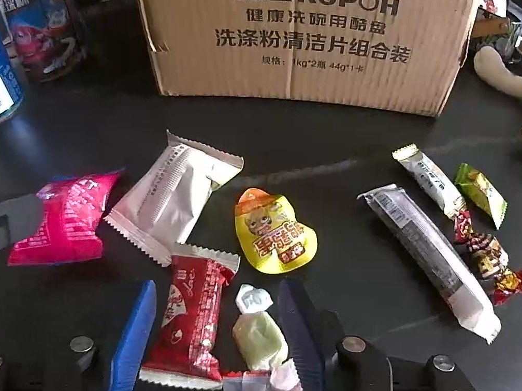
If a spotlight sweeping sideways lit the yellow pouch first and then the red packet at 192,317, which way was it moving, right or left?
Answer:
left
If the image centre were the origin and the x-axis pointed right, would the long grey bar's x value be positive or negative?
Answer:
positive
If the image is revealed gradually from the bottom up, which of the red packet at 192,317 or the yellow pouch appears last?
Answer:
the yellow pouch
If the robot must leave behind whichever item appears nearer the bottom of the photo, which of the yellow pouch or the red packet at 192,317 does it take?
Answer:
the yellow pouch
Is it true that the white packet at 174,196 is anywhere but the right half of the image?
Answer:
yes
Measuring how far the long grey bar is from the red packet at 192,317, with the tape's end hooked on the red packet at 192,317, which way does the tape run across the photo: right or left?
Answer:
right
